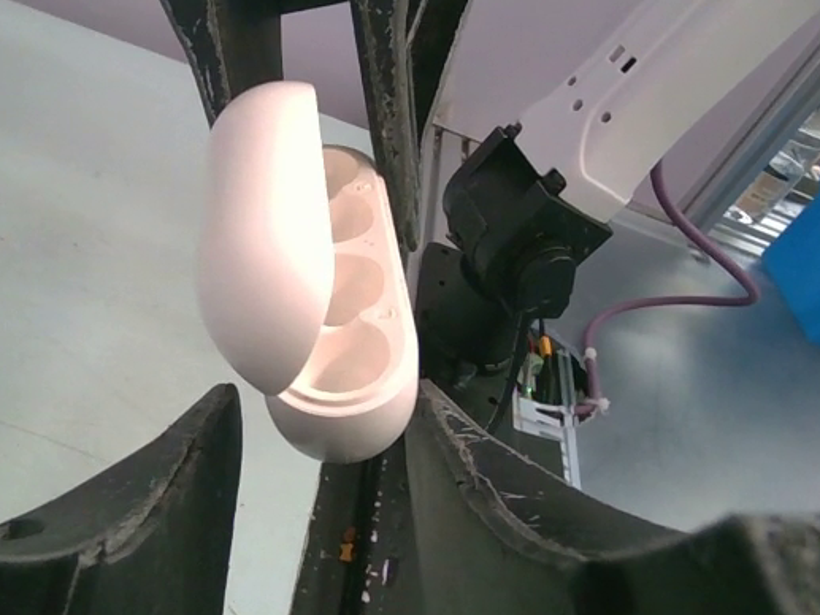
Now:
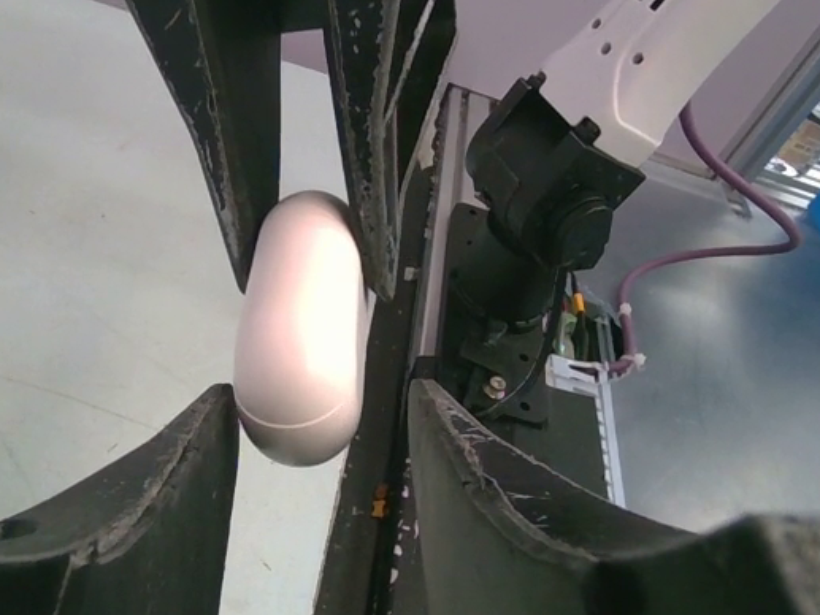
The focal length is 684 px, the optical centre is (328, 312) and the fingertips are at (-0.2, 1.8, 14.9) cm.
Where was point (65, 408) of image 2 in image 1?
[31, 445]
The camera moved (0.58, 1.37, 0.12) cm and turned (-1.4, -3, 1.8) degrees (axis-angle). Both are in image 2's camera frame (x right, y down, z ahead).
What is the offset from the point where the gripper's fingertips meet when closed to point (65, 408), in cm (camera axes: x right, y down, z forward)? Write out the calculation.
Match in image 1: (31, 445)
Lens distortion: small
Corrected for the turn = (31, 445) rotated by (1.4, 3, -1.8) degrees = (78, 434)
Disparity in y = 434 - 408 = 26 px
Pixels from centre = 434 - 312 = 122 px
Depth = (focal length * move down - pixels from centre * move ahead) / disparity = (684 * 1.37 - 122 * 0.12) / 26 = (937.08 - 14.64) / 26 = 922.44 / 26 = 35.5 cm
Right of the camera = (x - centre x) * depth / focal length = (65 - 328) * 35.5 / 684 = -13.6 cm
Down from the camera = (y - centre y) * depth / focal length = (408 - 312) * 35.5 / 684 = 5.0 cm
Offset = (right, down, depth) - fingertips = (-13.6, 5.0, 35.5) - (-0.2, 1.8, 14.9) = (-13.4, 3.2, 20.6) cm
Would the fingertips close on that exact spot? no
